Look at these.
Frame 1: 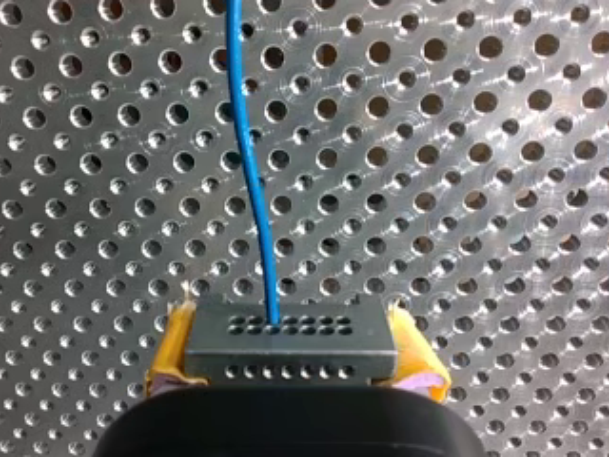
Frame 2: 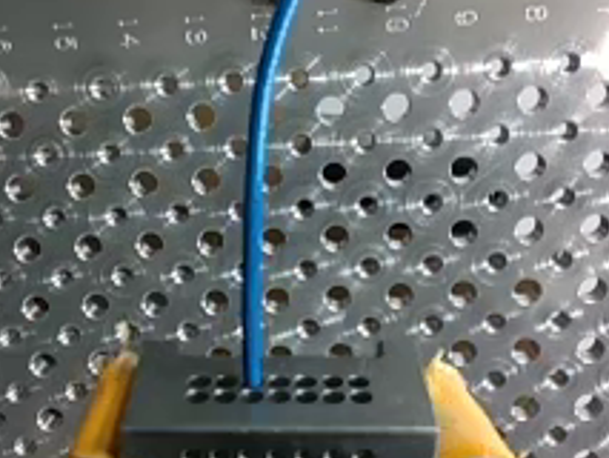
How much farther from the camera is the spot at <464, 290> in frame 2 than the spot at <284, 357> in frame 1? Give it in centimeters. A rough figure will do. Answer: 17
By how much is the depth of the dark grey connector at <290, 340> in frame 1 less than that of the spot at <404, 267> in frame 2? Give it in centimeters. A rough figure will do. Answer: 17
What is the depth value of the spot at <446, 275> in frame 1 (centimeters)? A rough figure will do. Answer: 26
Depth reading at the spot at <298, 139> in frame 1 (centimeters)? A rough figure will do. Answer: 24
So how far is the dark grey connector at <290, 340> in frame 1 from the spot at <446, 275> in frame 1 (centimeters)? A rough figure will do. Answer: 16
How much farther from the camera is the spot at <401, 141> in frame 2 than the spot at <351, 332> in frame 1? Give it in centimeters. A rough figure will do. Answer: 15
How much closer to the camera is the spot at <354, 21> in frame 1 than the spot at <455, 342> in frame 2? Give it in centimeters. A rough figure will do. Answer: 6
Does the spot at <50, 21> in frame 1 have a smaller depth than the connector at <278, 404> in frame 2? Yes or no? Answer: No.
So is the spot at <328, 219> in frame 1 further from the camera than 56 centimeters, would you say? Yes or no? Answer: No.
